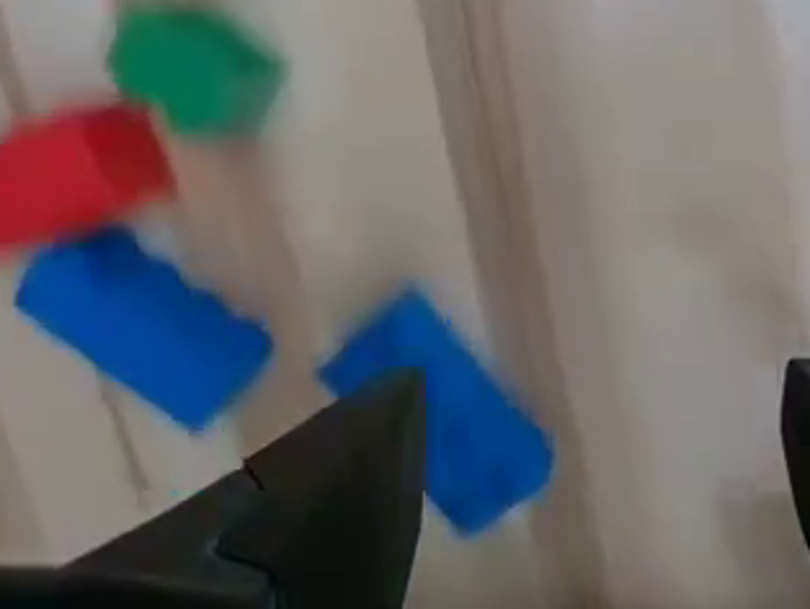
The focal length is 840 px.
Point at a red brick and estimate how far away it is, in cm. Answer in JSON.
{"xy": [42, 179], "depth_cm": 22.3}
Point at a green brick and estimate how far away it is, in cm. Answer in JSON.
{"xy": [194, 63], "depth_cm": 20.7}
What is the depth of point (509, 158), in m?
0.23
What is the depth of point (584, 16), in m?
0.21
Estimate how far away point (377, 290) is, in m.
0.24
